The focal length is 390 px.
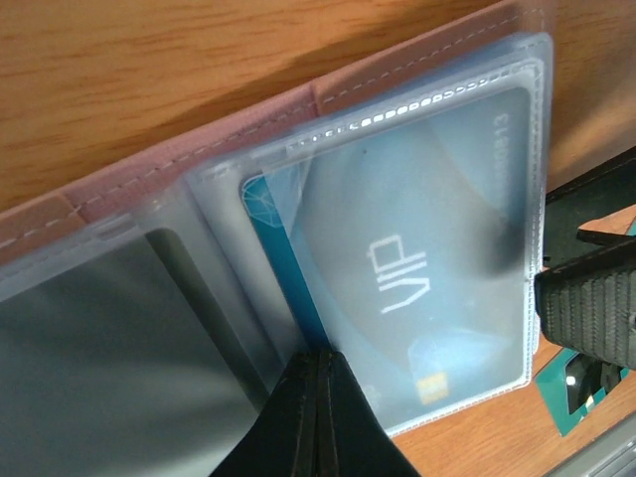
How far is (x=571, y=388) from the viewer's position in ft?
0.619

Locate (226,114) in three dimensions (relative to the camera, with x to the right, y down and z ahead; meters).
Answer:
(-0.015, -0.021, 0.067)

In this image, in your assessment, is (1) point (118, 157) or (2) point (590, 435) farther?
(2) point (590, 435)

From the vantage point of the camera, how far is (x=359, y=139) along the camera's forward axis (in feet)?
0.228

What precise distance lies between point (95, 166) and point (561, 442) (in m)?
0.270

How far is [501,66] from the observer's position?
2.83 inches

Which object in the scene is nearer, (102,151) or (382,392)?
(102,151)

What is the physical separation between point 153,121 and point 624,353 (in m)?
0.095

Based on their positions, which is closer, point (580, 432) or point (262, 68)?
point (262, 68)

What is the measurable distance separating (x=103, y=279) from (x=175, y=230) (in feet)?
0.046

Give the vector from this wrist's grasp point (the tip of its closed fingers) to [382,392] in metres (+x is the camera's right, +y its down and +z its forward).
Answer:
(0.017, 0.008, 0.009)

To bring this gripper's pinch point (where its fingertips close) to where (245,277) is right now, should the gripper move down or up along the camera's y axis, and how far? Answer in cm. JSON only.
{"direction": "up", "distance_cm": 2.6}

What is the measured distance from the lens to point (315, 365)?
0.084 m

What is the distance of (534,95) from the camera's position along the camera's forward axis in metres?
0.076

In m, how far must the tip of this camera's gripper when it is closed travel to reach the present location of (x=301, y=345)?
0.011

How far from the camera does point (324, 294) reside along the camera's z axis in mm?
83

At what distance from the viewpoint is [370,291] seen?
0.284ft

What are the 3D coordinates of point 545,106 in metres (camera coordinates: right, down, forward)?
(0.047, -0.026, 0.079)

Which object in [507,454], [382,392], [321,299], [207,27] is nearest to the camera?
[207,27]

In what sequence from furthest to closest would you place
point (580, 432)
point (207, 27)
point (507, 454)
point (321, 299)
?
1. point (580, 432)
2. point (507, 454)
3. point (321, 299)
4. point (207, 27)

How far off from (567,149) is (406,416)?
0.090 meters

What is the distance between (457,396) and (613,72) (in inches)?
3.97

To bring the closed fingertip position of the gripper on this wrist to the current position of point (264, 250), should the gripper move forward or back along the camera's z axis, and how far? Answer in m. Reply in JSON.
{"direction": "back", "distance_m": 0.021}

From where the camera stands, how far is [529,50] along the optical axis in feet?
0.244

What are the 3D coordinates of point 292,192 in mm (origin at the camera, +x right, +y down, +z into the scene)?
(-4, -8, 70)

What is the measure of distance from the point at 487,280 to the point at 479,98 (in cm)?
4.5

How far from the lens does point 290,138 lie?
6.6 cm
